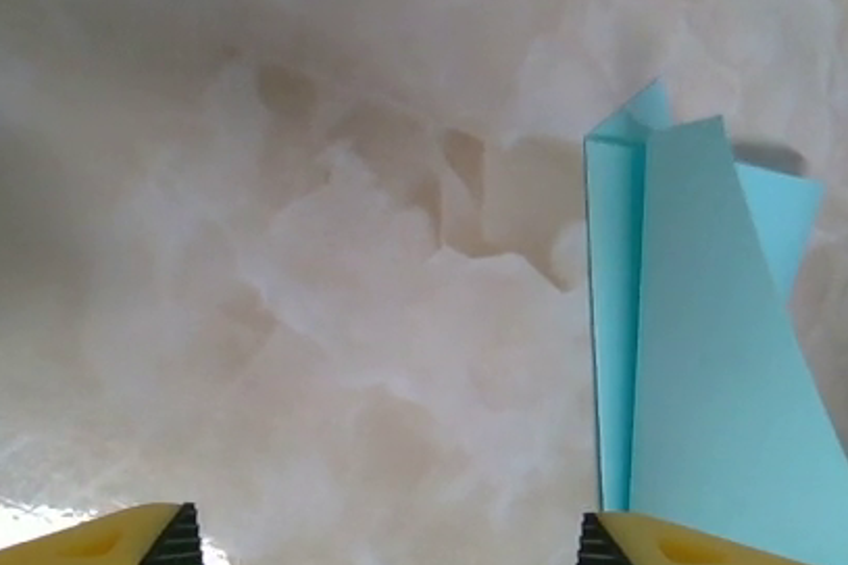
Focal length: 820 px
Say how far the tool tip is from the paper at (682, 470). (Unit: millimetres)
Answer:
111 mm
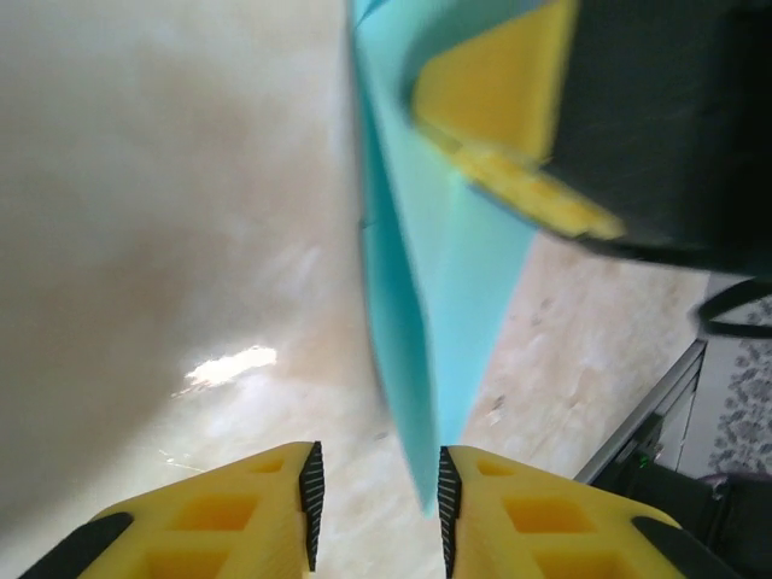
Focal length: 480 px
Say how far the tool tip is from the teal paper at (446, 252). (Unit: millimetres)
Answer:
81 mm
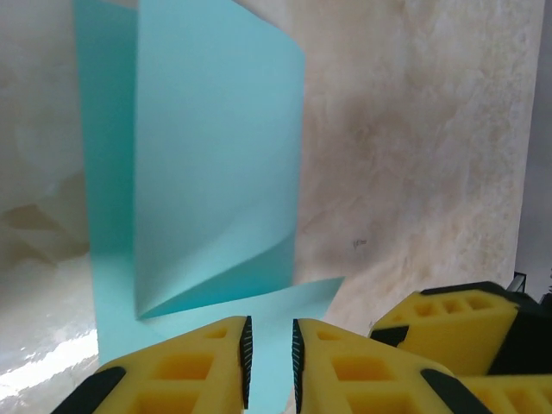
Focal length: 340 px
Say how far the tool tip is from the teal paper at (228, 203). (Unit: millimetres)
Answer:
67 mm
